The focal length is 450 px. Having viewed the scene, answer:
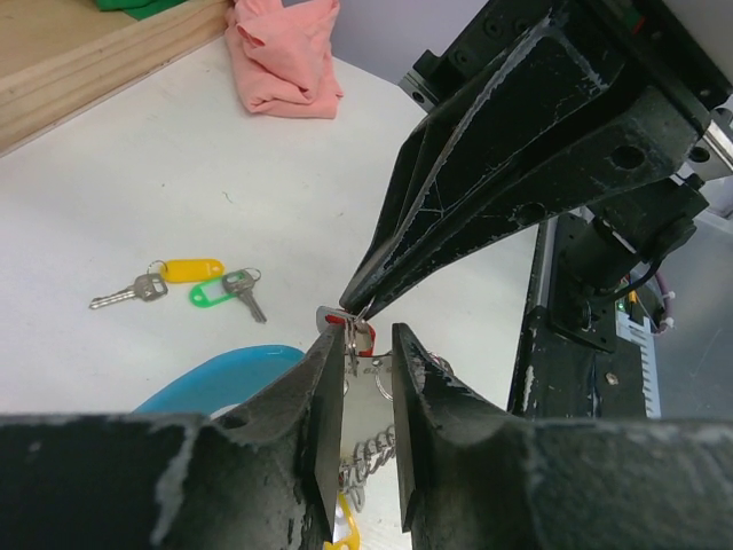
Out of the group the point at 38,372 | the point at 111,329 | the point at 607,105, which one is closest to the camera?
the point at 607,105

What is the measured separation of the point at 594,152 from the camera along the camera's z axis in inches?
4.44

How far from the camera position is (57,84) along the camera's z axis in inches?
15.95

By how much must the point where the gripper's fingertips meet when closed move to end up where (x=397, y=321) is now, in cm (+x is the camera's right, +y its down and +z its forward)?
(2.3, 2.1, 23.8)

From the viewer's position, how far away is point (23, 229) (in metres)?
0.343

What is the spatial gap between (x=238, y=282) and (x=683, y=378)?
0.430m

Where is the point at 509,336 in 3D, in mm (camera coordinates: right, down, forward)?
(125, 57, 410)

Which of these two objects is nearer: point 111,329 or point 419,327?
point 111,329

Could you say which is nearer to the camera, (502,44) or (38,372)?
(502,44)

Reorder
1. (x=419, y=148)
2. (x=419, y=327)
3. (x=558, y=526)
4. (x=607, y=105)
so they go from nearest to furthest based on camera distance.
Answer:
(x=558, y=526)
(x=607, y=105)
(x=419, y=148)
(x=419, y=327)

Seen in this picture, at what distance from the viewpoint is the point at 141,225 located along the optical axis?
0.376 m

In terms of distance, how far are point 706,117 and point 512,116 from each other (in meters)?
0.046

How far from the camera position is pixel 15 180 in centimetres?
37.0

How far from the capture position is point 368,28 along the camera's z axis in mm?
671

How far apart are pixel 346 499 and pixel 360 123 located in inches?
17.56

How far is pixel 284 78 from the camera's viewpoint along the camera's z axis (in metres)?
0.521

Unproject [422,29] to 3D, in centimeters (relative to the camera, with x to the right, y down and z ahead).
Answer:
(7.1, -35.8, 64.8)

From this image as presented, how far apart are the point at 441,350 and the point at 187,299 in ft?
0.687

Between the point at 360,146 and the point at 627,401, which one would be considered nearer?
the point at 627,401

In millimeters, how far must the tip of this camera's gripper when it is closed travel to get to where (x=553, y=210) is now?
70

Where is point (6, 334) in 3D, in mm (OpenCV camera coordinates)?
(-242, 39, 291)

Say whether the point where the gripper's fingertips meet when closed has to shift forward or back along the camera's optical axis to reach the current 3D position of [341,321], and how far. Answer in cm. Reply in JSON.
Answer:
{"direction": "forward", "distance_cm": 2.3}

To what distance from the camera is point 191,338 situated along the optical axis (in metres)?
0.324

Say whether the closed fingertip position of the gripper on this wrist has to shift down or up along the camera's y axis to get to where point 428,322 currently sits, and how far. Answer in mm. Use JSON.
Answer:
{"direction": "down", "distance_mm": 23}

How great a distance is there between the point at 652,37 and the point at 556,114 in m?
0.028

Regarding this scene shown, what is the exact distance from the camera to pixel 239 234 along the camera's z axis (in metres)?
0.399

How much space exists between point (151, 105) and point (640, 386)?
56.8 centimetres
